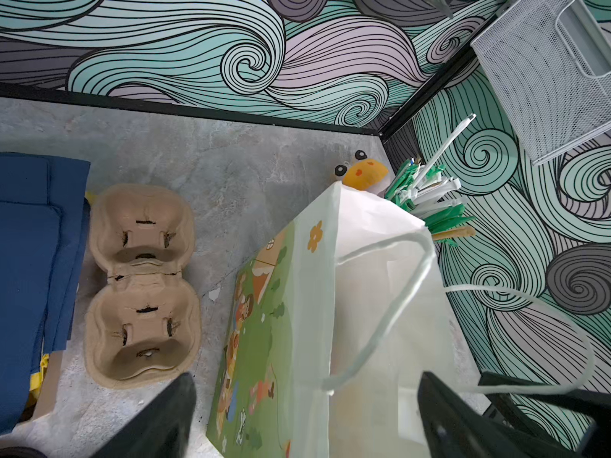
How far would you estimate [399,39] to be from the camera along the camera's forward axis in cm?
55.0

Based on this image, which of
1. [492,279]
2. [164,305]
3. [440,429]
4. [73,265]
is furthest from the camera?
[492,279]

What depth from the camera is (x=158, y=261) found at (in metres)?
0.313

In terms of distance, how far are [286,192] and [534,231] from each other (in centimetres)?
55.3

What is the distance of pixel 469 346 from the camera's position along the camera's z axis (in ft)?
2.115

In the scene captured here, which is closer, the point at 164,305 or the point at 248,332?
the point at 248,332

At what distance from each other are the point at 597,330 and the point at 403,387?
568 millimetres

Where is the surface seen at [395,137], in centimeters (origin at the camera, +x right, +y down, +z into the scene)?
(28.3, -26.6, 81.3)

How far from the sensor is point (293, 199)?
529mm

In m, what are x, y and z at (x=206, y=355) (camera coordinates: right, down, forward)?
(-0.136, 0.164, 0.351)

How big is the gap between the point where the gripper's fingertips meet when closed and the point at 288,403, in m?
0.104

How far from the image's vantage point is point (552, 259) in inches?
21.49

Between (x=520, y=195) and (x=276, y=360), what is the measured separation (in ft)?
2.140

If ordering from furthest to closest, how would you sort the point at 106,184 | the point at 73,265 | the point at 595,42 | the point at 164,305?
the point at 595,42 → the point at 106,184 → the point at 164,305 → the point at 73,265

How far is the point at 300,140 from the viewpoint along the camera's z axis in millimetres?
604

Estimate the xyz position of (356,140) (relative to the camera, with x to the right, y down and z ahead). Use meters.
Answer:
(0.141, -0.228, 0.716)

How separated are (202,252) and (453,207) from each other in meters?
0.400

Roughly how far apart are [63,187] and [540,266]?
2.753 feet

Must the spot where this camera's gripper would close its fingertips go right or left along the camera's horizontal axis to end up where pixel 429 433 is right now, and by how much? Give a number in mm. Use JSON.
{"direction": "right", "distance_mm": 41}

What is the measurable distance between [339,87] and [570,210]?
54.2cm

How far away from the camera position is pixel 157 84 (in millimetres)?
456

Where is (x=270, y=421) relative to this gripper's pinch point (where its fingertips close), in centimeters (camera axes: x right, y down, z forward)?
(-2.7, 8.3, 9.8)

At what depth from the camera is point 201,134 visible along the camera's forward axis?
478 mm

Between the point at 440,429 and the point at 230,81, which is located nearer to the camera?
the point at 440,429

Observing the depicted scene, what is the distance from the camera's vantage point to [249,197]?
0.478 metres

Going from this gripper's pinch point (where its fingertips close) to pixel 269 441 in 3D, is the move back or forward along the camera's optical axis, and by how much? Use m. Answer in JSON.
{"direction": "forward", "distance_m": 0.092}

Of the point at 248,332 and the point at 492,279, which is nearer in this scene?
the point at 248,332
